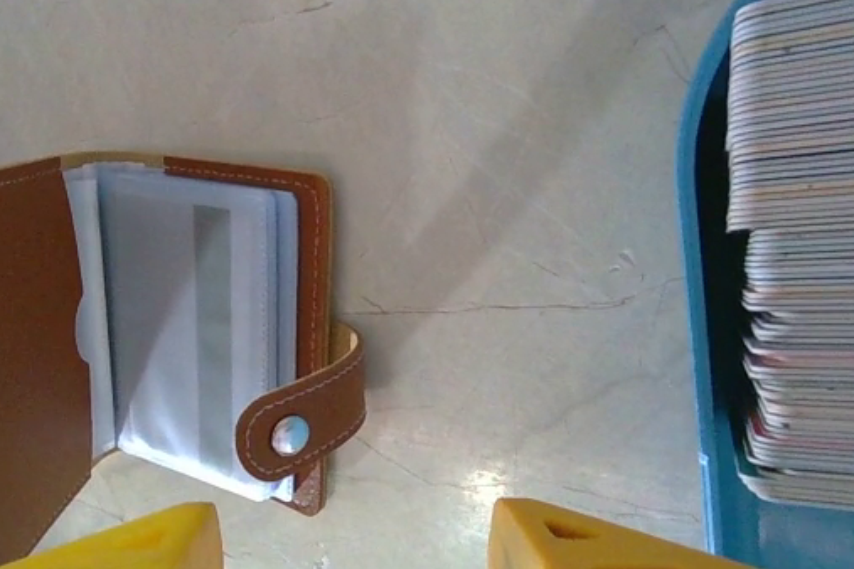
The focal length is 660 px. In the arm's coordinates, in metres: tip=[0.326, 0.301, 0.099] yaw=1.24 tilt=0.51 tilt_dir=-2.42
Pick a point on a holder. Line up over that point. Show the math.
Holder: at (5, 339)
Going straight down, the gripper lands at: (500, 360)
Offset right in the picture ≈ -0.112 m
Offset up in the picture ≈ 0.007 m
Picture right, in the arm's axes = (cos(yaw), sin(yaw)) = (cos(1.24), sin(1.24)) = (0.325, 0.946)
Picture up, in the arm's axes = (-sin(yaw), cos(yaw)) = (-0.946, 0.325)
Move = offset right × picture right + offset up × picture up = -0.112 × (0.325, 0.946) + 0.007 × (-0.946, 0.325) = (-0.043, -0.104) m
New position = tip + move = (0.326, 0.301) + (-0.043, -0.104) = (0.283, 0.197) m
Length of the move = √((-0.043)² + (-0.104)²) = 0.113 m
Lined up before the move (within 0.02 m)? 0.113 ≥ 0.02, so no
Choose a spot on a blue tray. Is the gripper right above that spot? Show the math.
Blue tray: at (708, 389)
Going straight down, the gripper lands at: (500, 360)
Offset right in the picture ≈ 0.044 m
Offset up in the picture ≈ 0.014 m, after correcting for the viewing angle (in raw pixels, the point is below the landing spot)
Picture right, in the arm's axes = (cos(yaw), sin(yaw)) = (cos(1.24), sin(1.24)) = (0.325, 0.946)
Picture up, in the arm's axes = (-sin(yaw), cos(yaw)) = (-0.946, 0.325)
Move = offset right × picture right + offset up × picture up = 0.044 × (0.325, 0.946) + 0.014 × (-0.946, 0.325) = (0.001, 0.046) m
New position = tip + move = (0.326, 0.301) + (0.001, 0.046) = (0.327, 0.347) m
Length of the move = √(0.001² + 0.046²) = 0.046 m
Lined up (within 0.02 m)? 0.046 ≥ 0.02, so no
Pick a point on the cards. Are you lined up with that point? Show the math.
Cards: at (822, 219)
Going straight down, the gripper lands at: (500, 360)
Offset right in the picture ≈ 0.054 m
Offset up in the picture ≈ 0.044 m
Picture right, in the arm's axes = (cos(yaw), sin(yaw)) = (cos(1.24), sin(1.24)) = (0.325, 0.946)
Picture up, in the arm's axes = (-sin(yaw), cos(yaw)) = (-0.946, 0.325)
Move = offset right × picture right + offset up × picture up = 0.054 × (0.325, 0.946) + 0.044 × (-0.946, 0.325) = (-0.024, 0.065) m
New position = tip + move = (0.326, 0.301) + (-0.024, 0.065) = (0.302, 0.366) m
Length of the move = √((-0.024)² + 0.065²) = 0.069 m
Lined up (within 0.02 m)? 0.069 ≥ 0.02, so no
